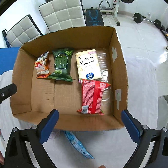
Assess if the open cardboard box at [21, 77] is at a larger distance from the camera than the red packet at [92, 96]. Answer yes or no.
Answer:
yes
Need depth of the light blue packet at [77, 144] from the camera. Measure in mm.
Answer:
~194 mm
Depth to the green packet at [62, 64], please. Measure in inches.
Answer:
~8 in
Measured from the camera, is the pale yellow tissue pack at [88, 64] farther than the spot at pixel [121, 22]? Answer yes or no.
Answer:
no
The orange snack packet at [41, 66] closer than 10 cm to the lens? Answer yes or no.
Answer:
no
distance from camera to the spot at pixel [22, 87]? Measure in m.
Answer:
~0.22 m
